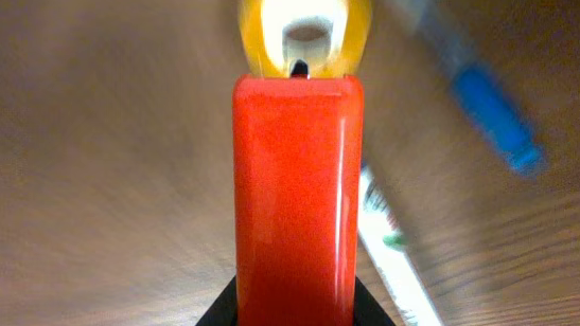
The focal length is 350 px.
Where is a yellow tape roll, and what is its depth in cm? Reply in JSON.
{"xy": [354, 25], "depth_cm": 15.0}
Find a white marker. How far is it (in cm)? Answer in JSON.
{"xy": [400, 258], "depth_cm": 15.7}
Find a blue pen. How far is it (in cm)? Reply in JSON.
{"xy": [490, 111], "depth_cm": 15.2}
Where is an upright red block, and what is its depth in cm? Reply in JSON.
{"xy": [297, 185], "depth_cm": 5.7}
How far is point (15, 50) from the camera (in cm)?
18.8
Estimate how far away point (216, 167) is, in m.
0.18
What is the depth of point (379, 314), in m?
0.07
